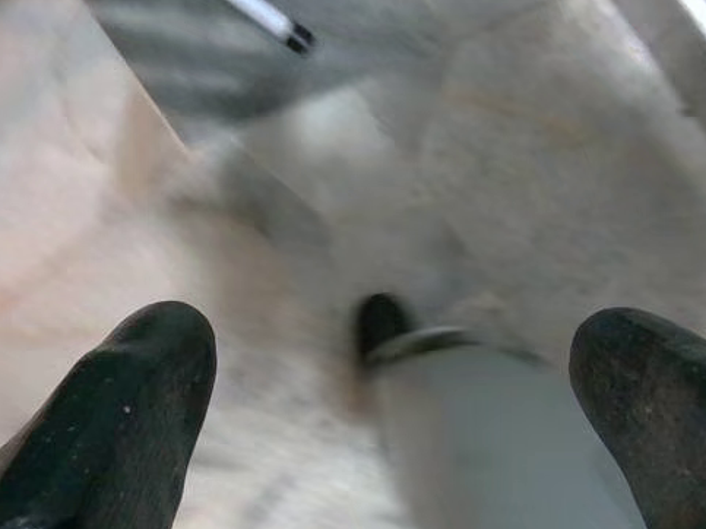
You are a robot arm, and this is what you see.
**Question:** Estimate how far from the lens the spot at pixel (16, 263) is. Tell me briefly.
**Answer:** 64.1 cm, roughly.

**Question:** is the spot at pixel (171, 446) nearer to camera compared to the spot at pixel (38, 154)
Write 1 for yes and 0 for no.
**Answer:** 1

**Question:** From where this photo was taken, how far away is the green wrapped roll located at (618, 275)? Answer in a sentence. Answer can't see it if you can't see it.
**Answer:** can't see it

